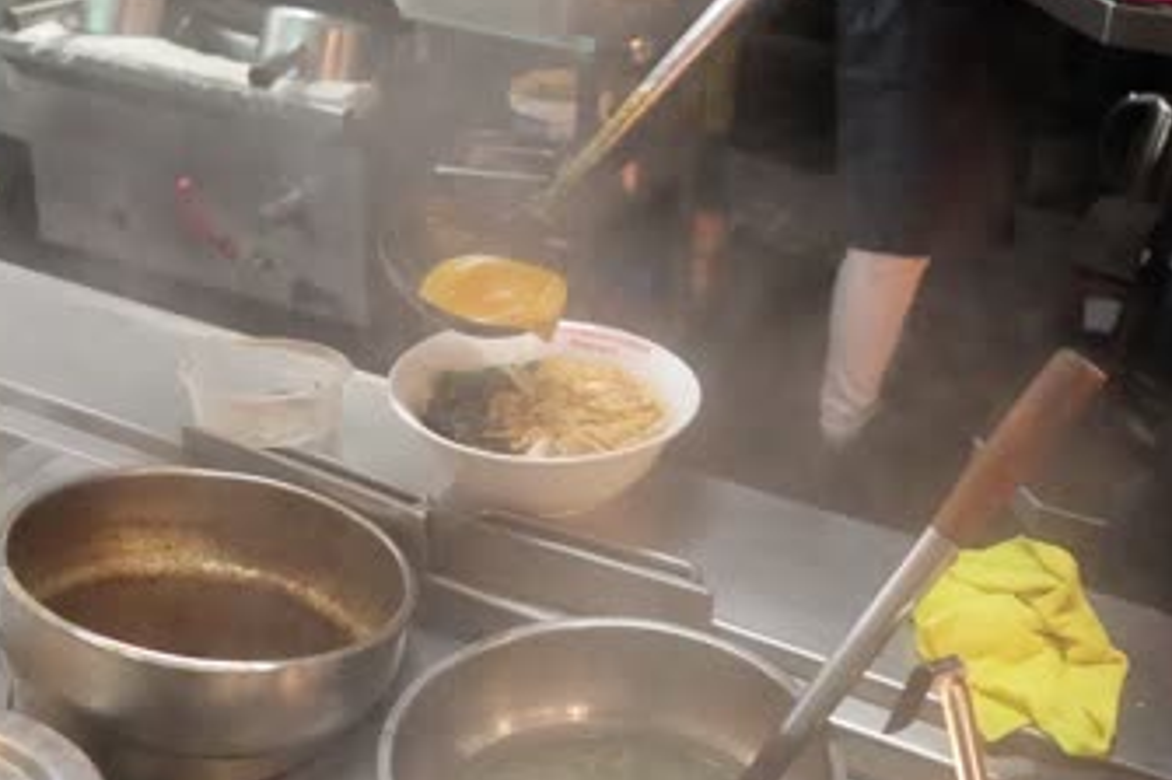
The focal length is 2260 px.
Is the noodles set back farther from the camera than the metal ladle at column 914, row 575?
Yes
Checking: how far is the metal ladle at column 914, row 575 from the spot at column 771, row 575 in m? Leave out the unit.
0.31
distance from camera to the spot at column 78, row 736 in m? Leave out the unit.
1.36
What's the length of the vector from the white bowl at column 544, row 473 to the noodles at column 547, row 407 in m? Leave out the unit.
0.10
